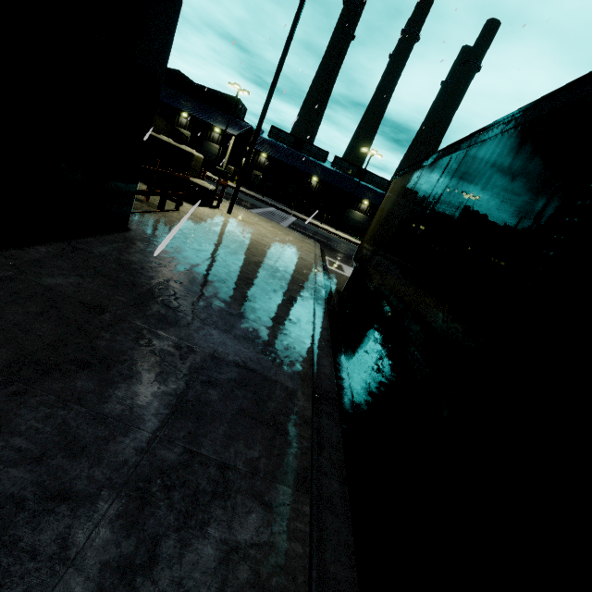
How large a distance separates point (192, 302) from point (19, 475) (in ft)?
9.27

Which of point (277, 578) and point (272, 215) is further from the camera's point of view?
point (272, 215)

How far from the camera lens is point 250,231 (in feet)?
38.0

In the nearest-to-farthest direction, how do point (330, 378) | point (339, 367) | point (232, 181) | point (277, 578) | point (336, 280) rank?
point (277, 578) → point (330, 378) → point (339, 367) → point (336, 280) → point (232, 181)

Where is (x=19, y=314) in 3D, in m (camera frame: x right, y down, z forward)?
(-2.55, 0.17, 2.74)

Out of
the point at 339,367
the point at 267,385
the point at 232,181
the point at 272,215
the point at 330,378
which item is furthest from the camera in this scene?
the point at 232,181

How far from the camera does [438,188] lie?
4.66 meters

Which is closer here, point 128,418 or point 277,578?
point 277,578

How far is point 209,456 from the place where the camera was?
2238 mm

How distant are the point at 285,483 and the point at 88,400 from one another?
163 centimetres

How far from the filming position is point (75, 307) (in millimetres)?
3146

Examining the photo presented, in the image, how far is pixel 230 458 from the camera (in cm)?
230

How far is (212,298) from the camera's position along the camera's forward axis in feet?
15.6

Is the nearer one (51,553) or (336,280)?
(51,553)

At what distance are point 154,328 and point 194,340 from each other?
0.46 metres

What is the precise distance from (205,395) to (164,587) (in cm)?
142

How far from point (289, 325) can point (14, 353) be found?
3432 mm

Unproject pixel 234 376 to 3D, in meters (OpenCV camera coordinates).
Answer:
(-0.67, 0.88, 3.21)

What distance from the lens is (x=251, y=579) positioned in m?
1.67

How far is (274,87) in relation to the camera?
1175 cm

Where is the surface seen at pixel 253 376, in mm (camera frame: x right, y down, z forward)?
(-476, 915, 3348)

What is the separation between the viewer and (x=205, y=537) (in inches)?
69.1

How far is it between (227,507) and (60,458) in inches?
42.4
